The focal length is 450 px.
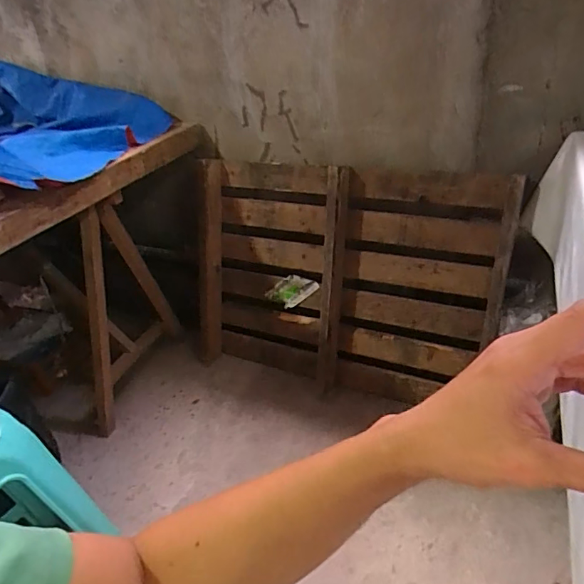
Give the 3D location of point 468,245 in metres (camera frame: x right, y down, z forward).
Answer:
(0.473, -0.125, 1.208)

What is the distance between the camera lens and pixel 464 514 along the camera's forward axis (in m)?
1.115

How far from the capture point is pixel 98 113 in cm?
134.0

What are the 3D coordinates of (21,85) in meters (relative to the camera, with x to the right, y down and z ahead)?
(-0.909, -0.692, 1.512)

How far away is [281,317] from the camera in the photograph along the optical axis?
59.80 inches

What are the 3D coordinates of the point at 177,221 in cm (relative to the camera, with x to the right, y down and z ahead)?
(-40.8, -25.3, 160.6)

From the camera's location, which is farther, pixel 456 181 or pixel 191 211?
pixel 191 211

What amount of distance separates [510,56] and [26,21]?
144.7 centimetres

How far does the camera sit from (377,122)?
128.4 cm

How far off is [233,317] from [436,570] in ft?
3.168

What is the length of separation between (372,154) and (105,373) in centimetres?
107.9

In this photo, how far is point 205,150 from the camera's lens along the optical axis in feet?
4.691

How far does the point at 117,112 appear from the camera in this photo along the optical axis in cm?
134.7

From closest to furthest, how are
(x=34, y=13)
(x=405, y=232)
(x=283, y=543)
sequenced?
1. (x=283, y=543)
2. (x=405, y=232)
3. (x=34, y=13)

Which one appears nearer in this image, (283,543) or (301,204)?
(283,543)

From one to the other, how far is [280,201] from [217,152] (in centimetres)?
26.3

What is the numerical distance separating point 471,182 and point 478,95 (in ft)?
0.726

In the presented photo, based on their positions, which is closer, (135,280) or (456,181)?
(456,181)

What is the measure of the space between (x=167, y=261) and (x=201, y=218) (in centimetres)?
24.8

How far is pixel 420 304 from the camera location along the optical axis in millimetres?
1314

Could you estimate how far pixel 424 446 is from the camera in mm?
230

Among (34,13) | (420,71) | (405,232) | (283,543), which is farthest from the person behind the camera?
(34,13)

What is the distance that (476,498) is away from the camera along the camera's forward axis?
3.724ft
